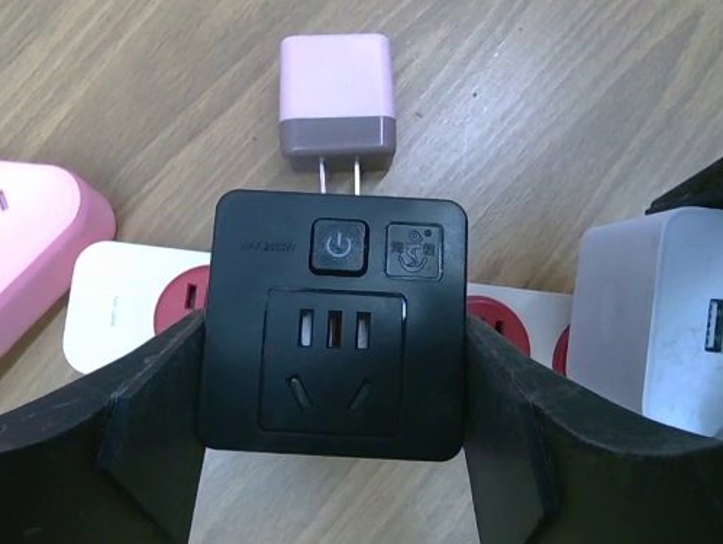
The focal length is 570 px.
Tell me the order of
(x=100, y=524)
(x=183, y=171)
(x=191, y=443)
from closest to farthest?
(x=100, y=524) < (x=191, y=443) < (x=183, y=171)

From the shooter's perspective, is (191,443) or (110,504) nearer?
(110,504)

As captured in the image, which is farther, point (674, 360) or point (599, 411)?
point (674, 360)

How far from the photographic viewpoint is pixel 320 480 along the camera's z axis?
0.706 ft

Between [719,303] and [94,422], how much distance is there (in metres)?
0.133

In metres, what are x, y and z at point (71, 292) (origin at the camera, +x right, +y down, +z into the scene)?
(-0.101, 0.007, 0.196)

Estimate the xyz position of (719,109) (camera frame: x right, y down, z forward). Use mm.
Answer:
(145, -66, 226)

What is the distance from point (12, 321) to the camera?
0.193 meters

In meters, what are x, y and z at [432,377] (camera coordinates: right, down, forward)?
(0.015, 0.023, 0.124)

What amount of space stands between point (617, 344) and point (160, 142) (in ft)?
0.581

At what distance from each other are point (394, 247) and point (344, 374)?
0.030 meters

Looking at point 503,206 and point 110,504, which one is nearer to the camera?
point 110,504

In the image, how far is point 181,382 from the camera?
116 millimetres

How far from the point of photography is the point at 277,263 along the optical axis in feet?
0.408

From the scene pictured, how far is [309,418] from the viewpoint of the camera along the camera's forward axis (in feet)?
0.404

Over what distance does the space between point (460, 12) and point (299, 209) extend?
0.146m

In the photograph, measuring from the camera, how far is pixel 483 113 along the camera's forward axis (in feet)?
0.734

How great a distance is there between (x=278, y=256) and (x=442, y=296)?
0.037 metres

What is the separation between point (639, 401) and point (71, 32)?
9.37 inches

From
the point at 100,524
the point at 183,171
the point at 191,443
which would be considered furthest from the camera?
the point at 183,171

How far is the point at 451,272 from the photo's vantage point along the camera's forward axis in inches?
4.96

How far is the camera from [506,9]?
0.742ft

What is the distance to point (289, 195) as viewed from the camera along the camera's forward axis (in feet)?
0.411
